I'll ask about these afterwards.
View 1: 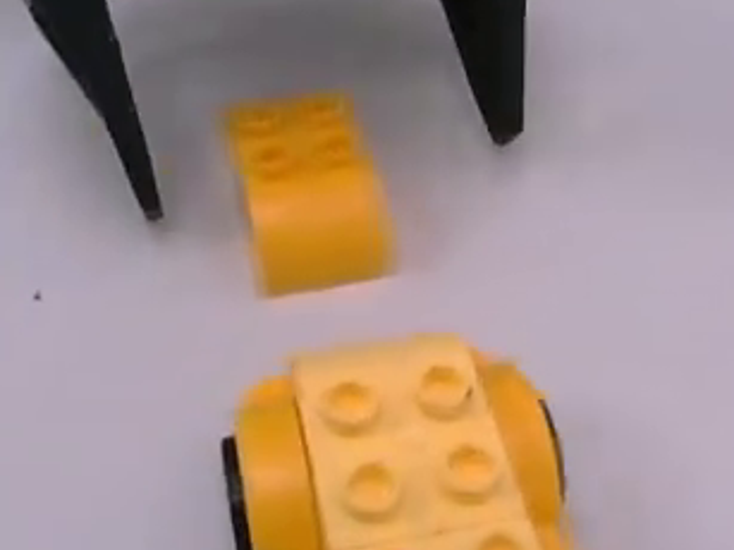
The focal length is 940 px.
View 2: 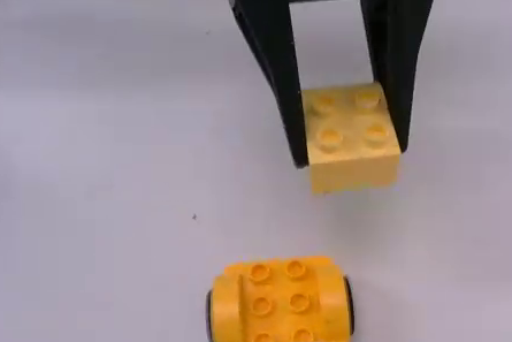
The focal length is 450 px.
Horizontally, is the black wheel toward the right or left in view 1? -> left
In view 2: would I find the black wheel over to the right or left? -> right
